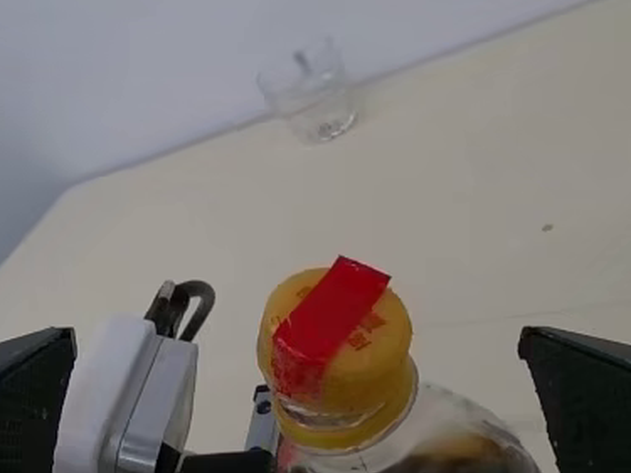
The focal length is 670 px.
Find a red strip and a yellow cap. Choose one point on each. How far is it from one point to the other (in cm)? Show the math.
Red strip: pixel (322, 322), depth: about 11.5 cm
Yellow cap: pixel (369, 376), depth: about 11.2 cm
Offset in the image plane: about 1.2 cm
Depth offset = 11.5 - 11.2 = 0.3 cm
Total distance = sqrt(offset in the image plane^2 + depth offset^2) = sqrt(1.2^2 + 0.3^2) = 1.2 cm
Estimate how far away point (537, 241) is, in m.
0.365
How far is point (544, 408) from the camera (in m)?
0.098
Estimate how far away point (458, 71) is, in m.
0.570
